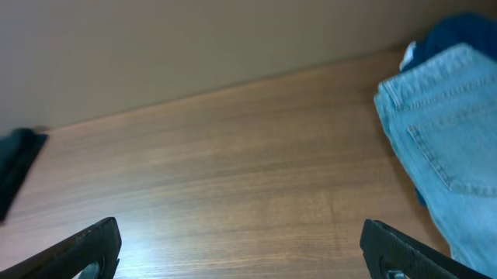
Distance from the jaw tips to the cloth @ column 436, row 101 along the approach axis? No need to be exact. Measured along the approach axis, the fingertips are short of the cloth @ column 436, row 101 by 0.30 m.
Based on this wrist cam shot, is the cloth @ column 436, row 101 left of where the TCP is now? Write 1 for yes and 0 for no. 0
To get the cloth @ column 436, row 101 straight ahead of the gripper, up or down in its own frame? In the gripper's frame, pointing straight at the cloth @ column 436, row 101 requires the gripper to move down.
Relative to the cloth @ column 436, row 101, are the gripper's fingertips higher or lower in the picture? The gripper's fingertips are lower in the picture.
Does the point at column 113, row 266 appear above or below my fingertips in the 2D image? In the 2D image, the point at column 113, row 266 is below the fingertips.
